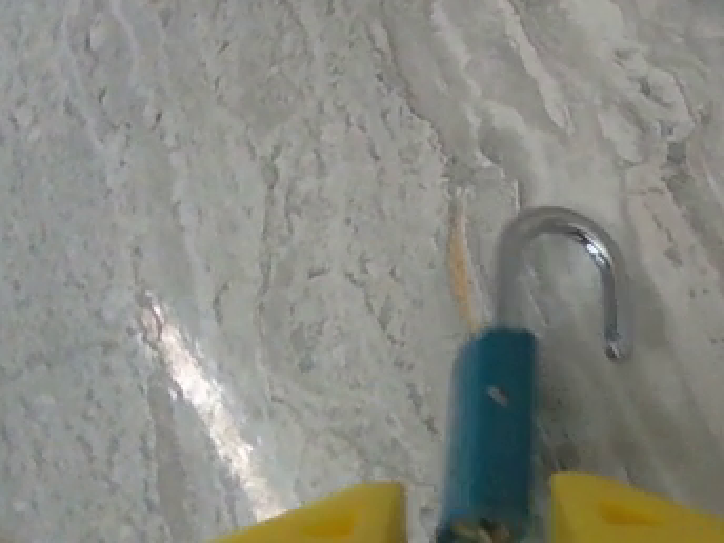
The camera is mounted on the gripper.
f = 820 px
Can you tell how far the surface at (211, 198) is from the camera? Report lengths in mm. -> 152 mm
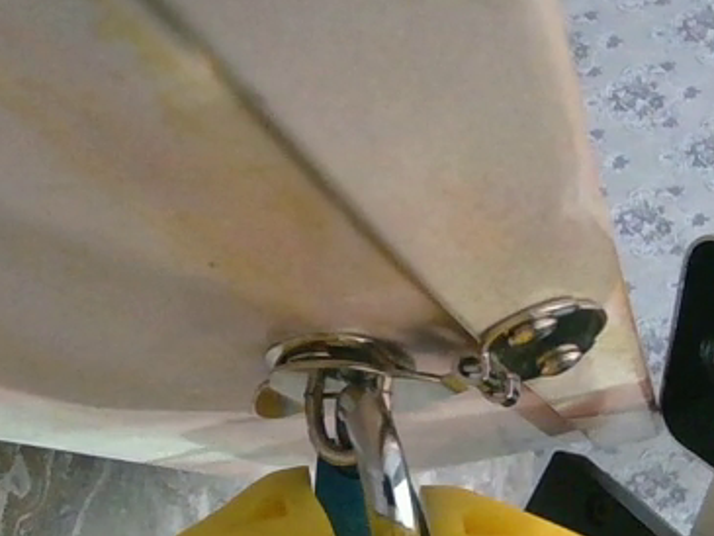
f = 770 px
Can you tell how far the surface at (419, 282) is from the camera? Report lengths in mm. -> 92 mm
